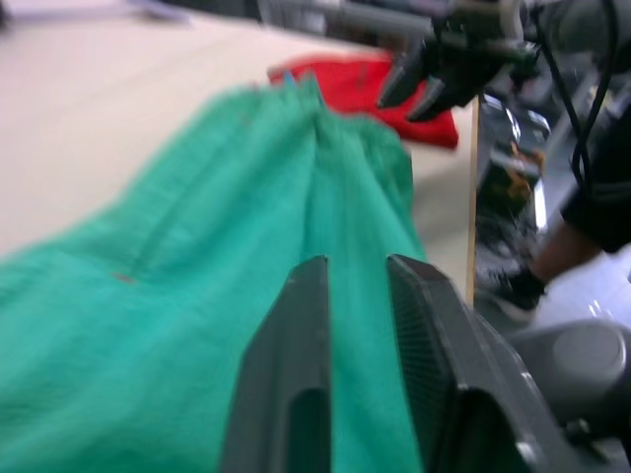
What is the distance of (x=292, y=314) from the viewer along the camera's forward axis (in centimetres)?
6.9

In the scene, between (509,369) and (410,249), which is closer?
(509,369)

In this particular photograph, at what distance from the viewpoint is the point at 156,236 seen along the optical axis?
20.5 cm

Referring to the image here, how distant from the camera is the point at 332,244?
0.22 m

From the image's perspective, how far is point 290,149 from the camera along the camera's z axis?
0.905 ft

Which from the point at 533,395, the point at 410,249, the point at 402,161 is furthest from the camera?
the point at 402,161

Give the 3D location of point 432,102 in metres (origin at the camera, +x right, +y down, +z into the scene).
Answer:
(0.093, -0.105, 0.303)

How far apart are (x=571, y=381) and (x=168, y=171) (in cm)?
38.2

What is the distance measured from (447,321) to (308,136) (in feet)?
0.80

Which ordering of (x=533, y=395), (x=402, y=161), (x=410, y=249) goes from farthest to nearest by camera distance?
(x=402, y=161)
(x=410, y=249)
(x=533, y=395)

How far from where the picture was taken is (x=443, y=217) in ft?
0.99

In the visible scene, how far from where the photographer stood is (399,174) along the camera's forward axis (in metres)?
0.29

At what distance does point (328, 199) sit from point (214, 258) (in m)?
0.08

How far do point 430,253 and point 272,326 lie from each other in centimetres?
21.5

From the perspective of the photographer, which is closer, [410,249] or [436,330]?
[436,330]

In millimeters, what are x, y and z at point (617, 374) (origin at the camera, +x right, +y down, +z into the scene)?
(260, 119, 326)

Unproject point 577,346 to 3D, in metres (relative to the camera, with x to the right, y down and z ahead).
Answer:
(0.252, 0.105, 0.365)

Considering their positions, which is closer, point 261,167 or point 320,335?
point 320,335

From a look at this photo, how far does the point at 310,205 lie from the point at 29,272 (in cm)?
15.1

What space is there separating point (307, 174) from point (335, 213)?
0.04m

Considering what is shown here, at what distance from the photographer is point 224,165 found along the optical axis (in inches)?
10.06

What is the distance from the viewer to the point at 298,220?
0.736 ft

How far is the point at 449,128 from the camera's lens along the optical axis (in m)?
0.41
